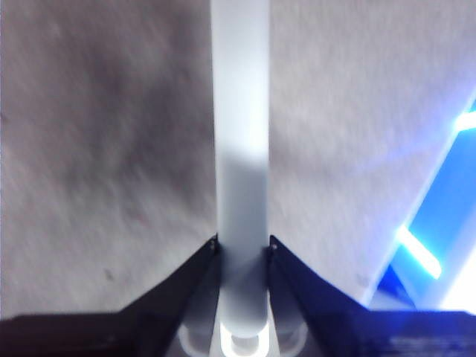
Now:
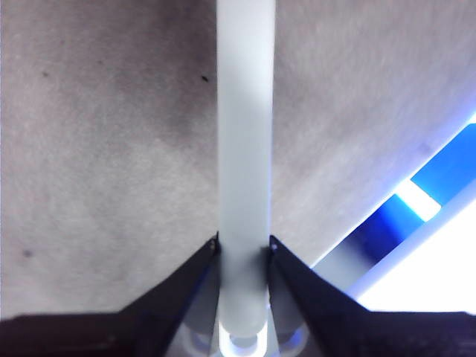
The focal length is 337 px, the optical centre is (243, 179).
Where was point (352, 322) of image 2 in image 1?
on the gripper
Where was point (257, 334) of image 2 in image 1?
moved
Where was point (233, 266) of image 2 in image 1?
moved
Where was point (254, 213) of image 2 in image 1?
moved
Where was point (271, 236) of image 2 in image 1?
on the gripper
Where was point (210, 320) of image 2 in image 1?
on the gripper
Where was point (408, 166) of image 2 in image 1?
hidden
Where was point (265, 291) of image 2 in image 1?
moved
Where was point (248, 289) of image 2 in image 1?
moved
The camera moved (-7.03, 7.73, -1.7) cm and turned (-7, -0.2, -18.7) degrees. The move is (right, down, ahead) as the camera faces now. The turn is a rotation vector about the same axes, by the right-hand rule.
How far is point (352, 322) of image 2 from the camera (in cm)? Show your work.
Match in image 1: it moves with the camera, so can't triangulate
Depth by eye ≈ 5.8 cm
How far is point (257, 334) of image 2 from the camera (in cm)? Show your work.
Match in image 1: it moved, so can't triangulate
Depth by eye ≈ 12.2 cm
